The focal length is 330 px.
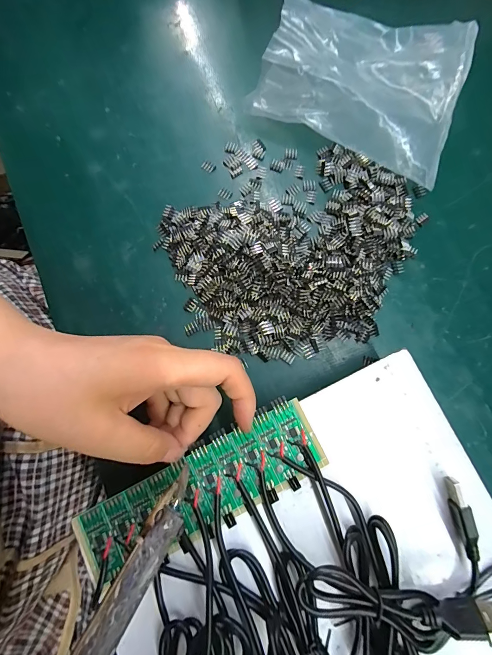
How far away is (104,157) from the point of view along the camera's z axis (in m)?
0.250

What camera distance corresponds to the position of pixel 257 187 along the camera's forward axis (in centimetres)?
24.9

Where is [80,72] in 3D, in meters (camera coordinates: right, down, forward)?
(-0.136, -0.212, 0.259)

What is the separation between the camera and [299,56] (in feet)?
0.714

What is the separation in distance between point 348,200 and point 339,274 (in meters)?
0.064

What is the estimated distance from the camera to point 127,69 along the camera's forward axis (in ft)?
0.868

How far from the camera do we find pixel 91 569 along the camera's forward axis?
195 mm

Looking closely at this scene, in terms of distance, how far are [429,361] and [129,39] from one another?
361 millimetres

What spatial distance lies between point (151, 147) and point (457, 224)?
250 millimetres

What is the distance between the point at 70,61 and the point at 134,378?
0.280m

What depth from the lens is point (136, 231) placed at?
0.245m

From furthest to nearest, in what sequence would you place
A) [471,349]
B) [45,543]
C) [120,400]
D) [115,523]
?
[45,543] → [471,349] → [115,523] → [120,400]

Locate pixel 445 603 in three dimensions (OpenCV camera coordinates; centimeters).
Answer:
(9.8, 13.4, 17.2)

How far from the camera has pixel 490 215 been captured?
0.248 metres

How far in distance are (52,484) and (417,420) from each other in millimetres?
277

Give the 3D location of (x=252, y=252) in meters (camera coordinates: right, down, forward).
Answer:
(0.005, -0.052, 0.223)

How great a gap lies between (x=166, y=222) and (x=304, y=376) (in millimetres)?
153

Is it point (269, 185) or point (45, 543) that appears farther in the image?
point (45, 543)

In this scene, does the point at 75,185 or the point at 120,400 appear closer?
the point at 120,400

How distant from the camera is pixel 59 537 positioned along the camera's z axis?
294mm

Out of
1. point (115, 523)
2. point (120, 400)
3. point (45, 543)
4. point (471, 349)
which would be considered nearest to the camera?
point (120, 400)

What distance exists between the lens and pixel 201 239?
0.231 metres
